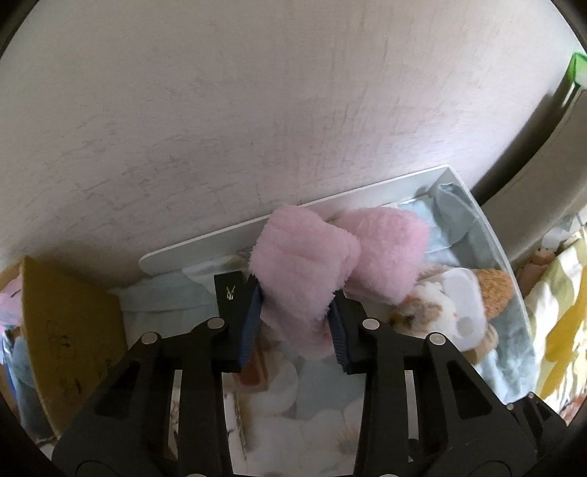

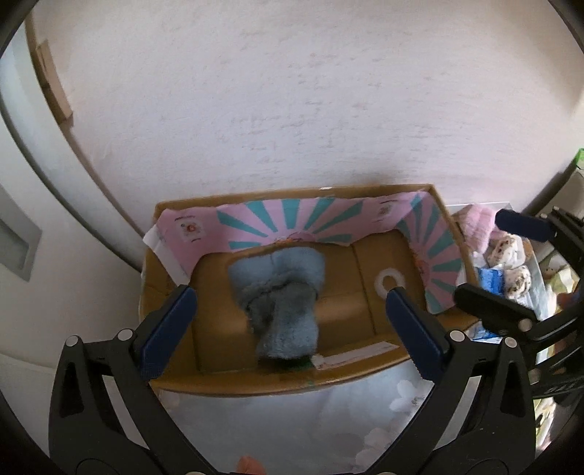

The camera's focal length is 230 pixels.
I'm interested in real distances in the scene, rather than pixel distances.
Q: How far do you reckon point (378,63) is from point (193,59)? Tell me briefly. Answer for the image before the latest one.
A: The distance separating point (378,63) and point (193,59) is roughly 8.6 cm.
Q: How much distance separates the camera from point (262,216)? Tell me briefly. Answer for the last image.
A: The camera's distance to point (262,216) comes out to 25.4 cm.
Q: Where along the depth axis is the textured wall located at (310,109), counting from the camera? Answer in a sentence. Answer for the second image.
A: The depth of the textured wall located at (310,109) is 16.6 cm.
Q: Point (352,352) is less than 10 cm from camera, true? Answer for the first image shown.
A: yes
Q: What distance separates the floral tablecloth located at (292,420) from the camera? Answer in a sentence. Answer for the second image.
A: The floral tablecloth located at (292,420) lies at roughly 21.1 cm from the camera.
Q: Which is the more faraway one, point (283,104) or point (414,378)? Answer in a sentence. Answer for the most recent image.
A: Out of point (283,104) and point (414,378), the one further from the camera is point (414,378).
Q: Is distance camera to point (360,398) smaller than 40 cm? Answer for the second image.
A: yes
